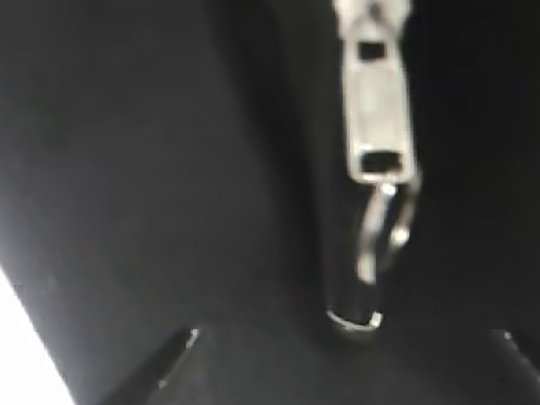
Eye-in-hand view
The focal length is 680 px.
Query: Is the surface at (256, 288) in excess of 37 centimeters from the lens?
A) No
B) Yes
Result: A) No
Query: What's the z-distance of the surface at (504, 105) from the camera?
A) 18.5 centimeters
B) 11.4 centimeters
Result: B) 11.4 centimeters
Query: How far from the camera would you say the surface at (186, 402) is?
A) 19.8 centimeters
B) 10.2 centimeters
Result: B) 10.2 centimeters
